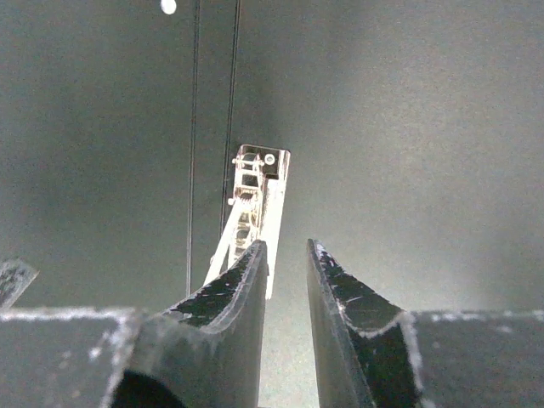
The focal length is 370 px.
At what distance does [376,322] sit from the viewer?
6.8cm

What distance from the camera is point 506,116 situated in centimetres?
18.6

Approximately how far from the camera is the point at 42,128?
8.52 inches

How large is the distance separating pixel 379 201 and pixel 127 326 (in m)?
0.194

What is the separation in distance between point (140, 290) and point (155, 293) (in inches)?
0.40

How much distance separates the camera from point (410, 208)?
0.692 feet

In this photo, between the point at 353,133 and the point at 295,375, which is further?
the point at 295,375

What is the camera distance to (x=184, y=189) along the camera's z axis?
0.726 feet

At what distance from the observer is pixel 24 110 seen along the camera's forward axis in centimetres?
21.3

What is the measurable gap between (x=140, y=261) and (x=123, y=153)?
0.238ft

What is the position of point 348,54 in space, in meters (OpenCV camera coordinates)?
(0.039, -0.076, 0.184)

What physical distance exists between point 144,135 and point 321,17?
0.378 feet

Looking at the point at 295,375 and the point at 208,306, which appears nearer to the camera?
the point at 208,306

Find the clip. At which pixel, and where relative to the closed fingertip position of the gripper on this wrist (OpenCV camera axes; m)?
(257, 204), offset (-0.014, -0.018, 0.065)

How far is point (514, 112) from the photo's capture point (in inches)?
7.29

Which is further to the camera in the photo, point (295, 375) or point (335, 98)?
point (295, 375)

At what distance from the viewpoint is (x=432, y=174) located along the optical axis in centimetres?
20.2

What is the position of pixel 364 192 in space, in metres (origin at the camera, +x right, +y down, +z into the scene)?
(0.054, -0.007, 0.210)
